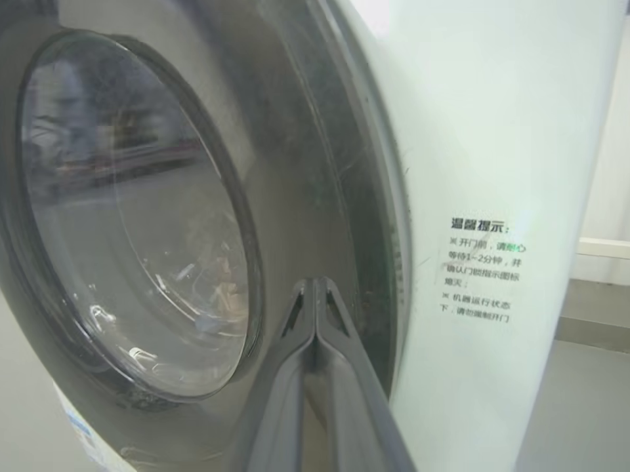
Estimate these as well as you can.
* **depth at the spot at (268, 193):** 135 millimeters.
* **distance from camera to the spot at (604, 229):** 787 millimeters.
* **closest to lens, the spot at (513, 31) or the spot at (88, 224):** The spot at (513, 31).
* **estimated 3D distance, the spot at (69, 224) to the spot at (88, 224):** 22 millimeters.
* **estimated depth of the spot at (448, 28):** 108 millimeters.
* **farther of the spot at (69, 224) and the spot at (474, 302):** The spot at (69, 224).
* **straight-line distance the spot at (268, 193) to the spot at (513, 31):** 101 millimeters.
